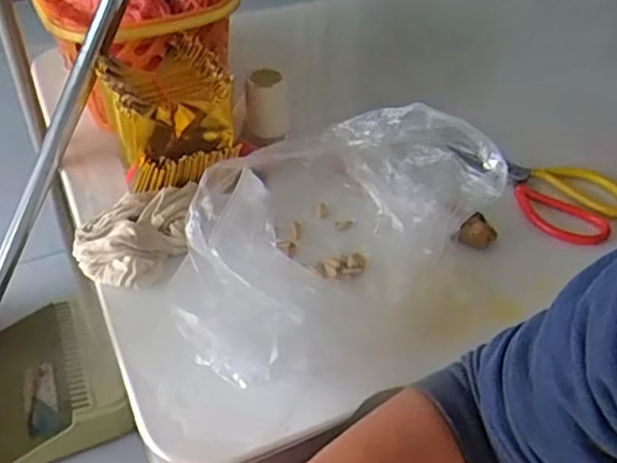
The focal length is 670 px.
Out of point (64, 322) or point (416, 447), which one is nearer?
point (416, 447)

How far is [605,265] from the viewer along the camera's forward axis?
33.5cm

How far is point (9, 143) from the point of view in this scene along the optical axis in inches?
57.78

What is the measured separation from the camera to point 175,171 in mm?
657

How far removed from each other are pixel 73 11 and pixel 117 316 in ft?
1.205

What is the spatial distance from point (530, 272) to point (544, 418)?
29.8 cm

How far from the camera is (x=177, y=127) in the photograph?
26.15 inches

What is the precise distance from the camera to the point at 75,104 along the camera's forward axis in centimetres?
71.2

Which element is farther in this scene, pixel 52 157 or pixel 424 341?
pixel 52 157

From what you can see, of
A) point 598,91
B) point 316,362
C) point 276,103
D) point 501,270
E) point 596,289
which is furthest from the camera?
point 598,91

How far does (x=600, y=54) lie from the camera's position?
3.944 ft

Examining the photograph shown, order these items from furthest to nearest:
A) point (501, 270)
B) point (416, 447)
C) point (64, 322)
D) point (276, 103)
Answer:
point (64, 322) > point (276, 103) > point (501, 270) > point (416, 447)

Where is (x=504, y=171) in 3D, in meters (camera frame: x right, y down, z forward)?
(0.185, -0.057, 0.623)

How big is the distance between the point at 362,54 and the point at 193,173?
651 millimetres

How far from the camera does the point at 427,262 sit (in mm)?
612

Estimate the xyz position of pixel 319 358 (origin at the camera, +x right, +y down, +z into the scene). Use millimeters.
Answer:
(8, 96, 505)

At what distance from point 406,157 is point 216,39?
0.984ft

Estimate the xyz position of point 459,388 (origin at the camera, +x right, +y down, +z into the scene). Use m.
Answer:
(0.091, 0.094, 0.399)

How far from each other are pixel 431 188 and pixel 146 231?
0.278 m

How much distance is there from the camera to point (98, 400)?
0.937 meters

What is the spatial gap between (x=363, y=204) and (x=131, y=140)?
0.799 feet

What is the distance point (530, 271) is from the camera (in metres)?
0.622

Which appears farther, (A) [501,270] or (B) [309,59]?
(B) [309,59]
